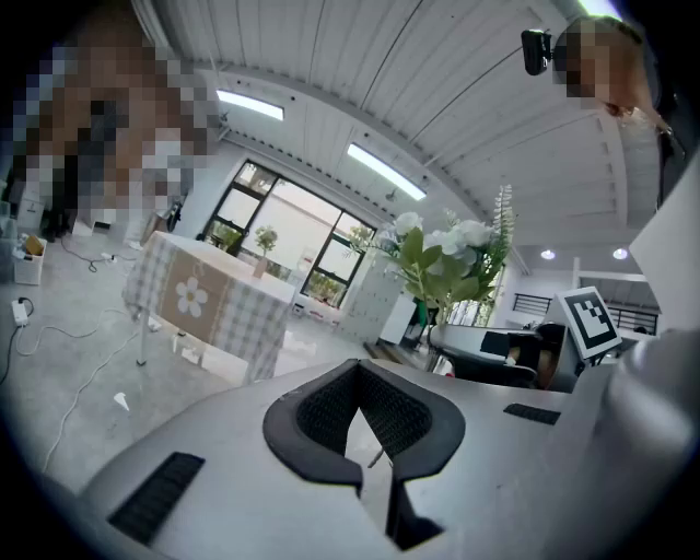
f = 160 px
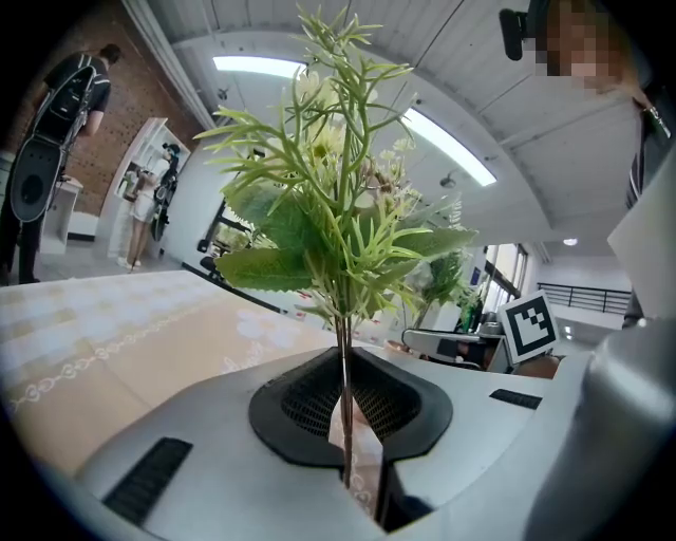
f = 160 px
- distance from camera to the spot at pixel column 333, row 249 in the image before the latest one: 3.70 meters
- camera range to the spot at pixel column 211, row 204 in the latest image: 2.28 meters
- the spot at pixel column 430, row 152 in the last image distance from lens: 1.64 meters
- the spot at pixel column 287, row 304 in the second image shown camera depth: 2.28 meters
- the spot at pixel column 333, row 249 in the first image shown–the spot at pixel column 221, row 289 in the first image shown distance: 3.18 meters
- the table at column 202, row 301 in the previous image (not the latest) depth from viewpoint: 0.58 meters
